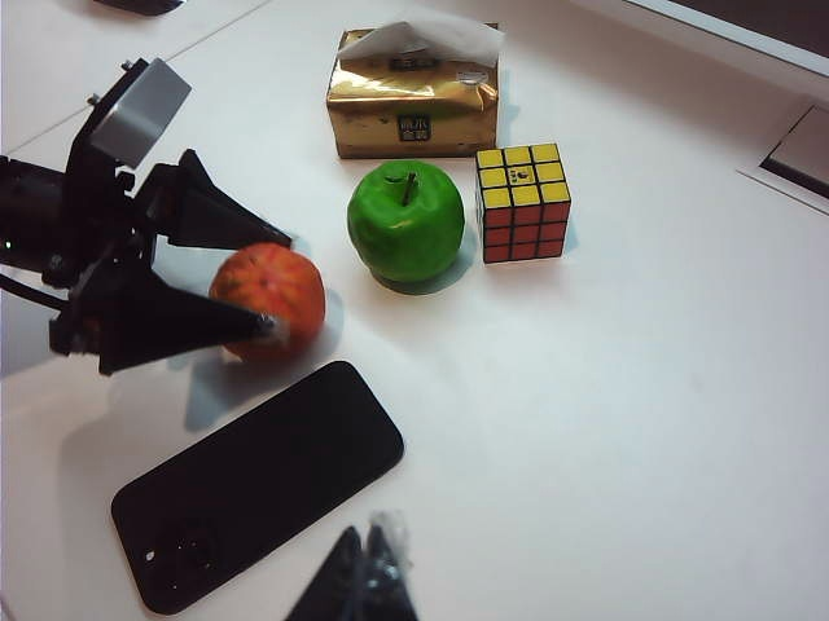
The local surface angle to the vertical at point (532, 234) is 1°.
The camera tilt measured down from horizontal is 57°.
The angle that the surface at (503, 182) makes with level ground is 0°.
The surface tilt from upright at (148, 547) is 88°.
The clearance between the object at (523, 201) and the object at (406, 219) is 1.1 cm.
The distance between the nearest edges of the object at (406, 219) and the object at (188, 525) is 6.1 cm.
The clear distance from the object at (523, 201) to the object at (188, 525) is 12.3 cm.
